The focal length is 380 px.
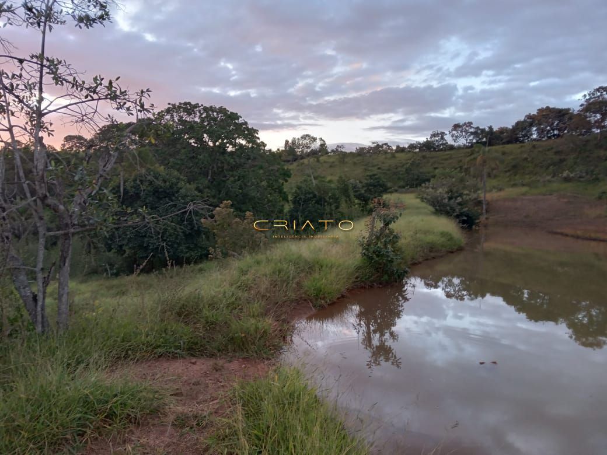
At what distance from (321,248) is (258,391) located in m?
6.18

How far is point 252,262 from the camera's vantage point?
25.5 feet

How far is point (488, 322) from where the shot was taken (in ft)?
22.5

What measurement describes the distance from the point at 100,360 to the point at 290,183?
1053 inches

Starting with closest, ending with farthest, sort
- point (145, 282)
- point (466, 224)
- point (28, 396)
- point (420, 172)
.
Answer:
point (28, 396) → point (145, 282) → point (466, 224) → point (420, 172)

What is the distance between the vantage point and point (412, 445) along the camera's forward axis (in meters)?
3.42

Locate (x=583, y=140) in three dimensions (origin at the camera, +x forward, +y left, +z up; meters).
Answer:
(32.78, -23.90, 7.40)

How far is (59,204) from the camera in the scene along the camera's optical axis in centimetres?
325

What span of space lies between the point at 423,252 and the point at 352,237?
2.81 meters

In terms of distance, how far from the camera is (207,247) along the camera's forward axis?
14.3m

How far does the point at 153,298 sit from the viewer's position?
17.0ft

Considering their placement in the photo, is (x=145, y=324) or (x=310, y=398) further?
(x=145, y=324)

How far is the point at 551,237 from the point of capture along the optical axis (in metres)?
18.4

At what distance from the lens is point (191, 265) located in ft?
36.1

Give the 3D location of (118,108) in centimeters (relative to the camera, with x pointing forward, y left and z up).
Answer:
(330, 160, 103)

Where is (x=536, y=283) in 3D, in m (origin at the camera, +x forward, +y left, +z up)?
(9.70, -5.87, -1.42)

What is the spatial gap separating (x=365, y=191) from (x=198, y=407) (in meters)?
18.4

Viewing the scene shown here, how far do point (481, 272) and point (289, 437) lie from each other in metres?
9.84

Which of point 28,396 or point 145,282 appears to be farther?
point 145,282

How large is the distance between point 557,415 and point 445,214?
694 inches

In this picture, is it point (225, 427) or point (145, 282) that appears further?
point (145, 282)

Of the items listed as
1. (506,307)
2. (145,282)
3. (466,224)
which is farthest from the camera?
(466,224)

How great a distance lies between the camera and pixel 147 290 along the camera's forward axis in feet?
20.6
